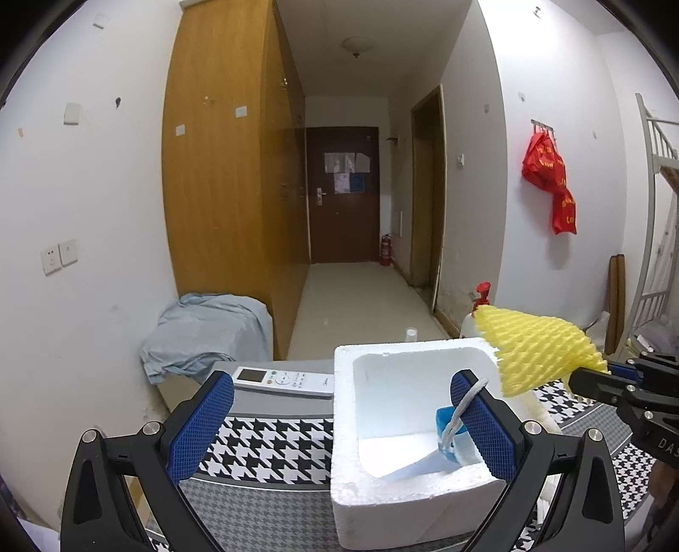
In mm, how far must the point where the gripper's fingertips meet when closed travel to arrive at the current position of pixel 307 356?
1685

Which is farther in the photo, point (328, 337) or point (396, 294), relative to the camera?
point (396, 294)

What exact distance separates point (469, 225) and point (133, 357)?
6.722ft

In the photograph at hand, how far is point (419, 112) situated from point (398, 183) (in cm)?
107.7

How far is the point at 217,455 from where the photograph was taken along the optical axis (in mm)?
287

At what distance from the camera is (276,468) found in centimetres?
28.0

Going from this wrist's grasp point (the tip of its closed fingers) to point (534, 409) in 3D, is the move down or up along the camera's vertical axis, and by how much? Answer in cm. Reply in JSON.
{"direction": "down", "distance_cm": 6.0}

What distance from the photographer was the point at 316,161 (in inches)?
131.23

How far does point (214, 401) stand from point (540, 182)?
62.52 inches

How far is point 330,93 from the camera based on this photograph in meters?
2.879

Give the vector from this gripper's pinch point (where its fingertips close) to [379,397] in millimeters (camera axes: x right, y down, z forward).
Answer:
(43, 80, 147)

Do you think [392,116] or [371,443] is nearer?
[371,443]

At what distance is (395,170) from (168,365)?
10.792ft

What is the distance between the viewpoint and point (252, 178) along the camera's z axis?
3.702 ft

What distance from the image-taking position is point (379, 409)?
0.284 meters

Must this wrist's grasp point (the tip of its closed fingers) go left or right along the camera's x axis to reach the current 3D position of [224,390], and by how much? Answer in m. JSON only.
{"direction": "left", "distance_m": 0.050}

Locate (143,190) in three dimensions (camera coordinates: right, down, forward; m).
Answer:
(-0.967, -0.513, 0.932)

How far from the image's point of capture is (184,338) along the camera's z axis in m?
1.002

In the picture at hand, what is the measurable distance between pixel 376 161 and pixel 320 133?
89.6 cm

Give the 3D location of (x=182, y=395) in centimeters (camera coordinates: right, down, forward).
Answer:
(-72.4, 45.8, 97.2)

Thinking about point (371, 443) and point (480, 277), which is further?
point (480, 277)

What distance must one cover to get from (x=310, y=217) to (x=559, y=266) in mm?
3164

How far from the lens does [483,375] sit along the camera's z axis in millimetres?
236

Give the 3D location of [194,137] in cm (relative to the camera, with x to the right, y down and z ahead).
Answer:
(-75.6, -81.6, 100.8)

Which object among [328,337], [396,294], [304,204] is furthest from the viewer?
[304,204]

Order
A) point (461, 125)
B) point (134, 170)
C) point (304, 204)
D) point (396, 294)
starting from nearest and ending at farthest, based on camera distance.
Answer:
1. point (134, 170)
2. point (461, 125)
3. point (396, 294)
4. point (304, 204)

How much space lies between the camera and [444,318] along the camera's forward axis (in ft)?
6.648
